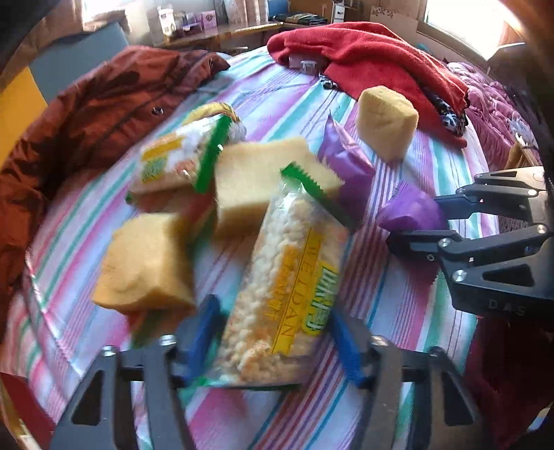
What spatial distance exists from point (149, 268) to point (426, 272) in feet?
0.59

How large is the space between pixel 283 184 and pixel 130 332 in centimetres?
13.8

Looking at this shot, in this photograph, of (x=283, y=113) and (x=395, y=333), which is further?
(x=283, y=113)

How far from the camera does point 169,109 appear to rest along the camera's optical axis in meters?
0.22

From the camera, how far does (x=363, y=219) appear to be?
0.15m

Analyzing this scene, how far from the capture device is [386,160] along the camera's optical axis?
17.1 centimetres

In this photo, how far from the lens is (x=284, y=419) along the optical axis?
0.09m

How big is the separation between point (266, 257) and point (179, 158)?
3.71 inches

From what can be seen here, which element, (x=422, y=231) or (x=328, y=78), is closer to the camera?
(x=422, y=231)

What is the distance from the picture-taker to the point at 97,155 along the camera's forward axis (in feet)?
0.58

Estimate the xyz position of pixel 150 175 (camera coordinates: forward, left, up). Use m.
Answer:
(0.139, 0.094, 0.051)

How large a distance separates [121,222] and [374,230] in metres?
0.21

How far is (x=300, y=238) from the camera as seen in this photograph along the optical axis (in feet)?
0.29

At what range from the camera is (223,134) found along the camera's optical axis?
133 mm

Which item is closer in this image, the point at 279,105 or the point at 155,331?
the point at 155,331

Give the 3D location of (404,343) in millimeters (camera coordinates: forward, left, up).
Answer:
(106, -84, -65)

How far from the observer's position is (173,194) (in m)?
0.17

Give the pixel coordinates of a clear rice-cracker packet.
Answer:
(284, 287)
